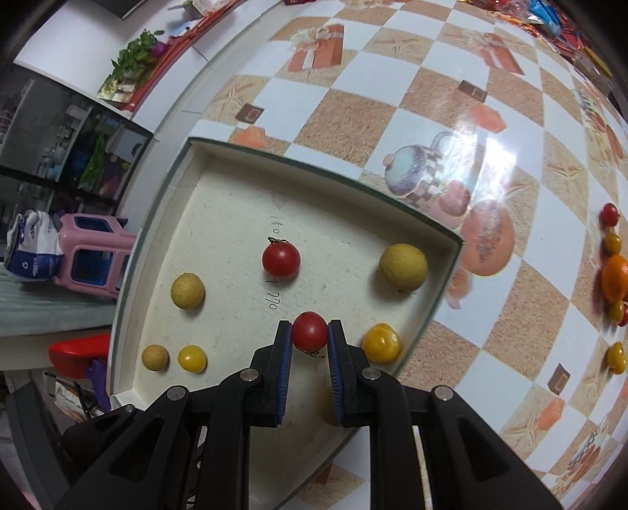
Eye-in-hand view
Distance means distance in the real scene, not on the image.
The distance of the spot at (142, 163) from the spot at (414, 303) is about 59.8 inches.
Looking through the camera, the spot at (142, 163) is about 41.7 inches away.
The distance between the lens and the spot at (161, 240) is 7.3 inches.
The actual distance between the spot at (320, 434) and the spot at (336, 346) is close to 3.8 inches.
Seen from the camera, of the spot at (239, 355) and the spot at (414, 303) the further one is the spot at (239, 355).
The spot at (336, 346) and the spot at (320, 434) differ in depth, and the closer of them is the spot at (336, 346).
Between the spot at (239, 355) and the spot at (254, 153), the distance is 5.5 inches.
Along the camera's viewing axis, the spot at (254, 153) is 5.6 inches out.
